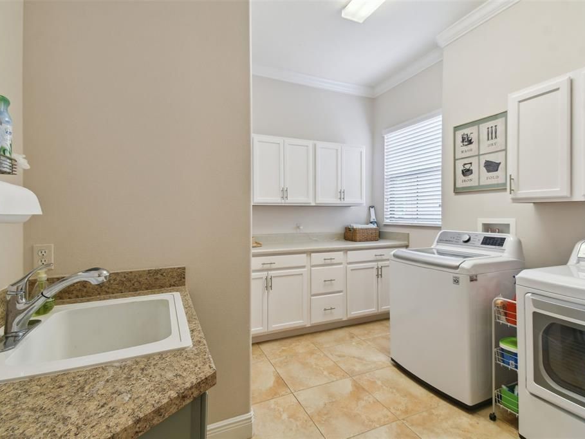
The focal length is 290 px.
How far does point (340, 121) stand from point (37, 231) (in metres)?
3.38

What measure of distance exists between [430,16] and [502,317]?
2.47m

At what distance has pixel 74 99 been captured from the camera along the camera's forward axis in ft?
4.24

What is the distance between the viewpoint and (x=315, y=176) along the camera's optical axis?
134 inches

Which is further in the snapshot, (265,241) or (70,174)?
(265,241)

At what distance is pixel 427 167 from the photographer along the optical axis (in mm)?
3249

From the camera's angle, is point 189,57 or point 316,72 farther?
point 316,72

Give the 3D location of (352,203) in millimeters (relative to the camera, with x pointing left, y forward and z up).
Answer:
(-762, 3624, 199)

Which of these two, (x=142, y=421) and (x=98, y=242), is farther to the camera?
(x=98, y=242)

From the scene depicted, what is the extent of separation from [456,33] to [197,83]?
2497mm

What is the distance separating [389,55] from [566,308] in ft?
9.31

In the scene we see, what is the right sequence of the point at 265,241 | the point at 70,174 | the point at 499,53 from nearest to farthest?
the point at 70,174 → the point at 499,53 → the point at 265,241

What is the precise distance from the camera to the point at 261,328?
275 centimetres

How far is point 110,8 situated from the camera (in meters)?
1.34

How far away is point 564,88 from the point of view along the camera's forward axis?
160 centimetres

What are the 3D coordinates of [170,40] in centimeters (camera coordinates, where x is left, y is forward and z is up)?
(61, 144, 89)

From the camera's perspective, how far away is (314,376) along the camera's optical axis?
7.30ft

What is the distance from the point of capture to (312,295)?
2.98 m

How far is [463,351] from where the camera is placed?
1.77 metres

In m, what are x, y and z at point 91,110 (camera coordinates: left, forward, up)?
(0.92, 1.32, 0.50)

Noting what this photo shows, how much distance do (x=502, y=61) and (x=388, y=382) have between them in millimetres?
2642

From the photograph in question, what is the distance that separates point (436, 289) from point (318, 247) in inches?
50.6

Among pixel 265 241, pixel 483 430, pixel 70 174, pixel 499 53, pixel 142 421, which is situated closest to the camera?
pixel 142 421
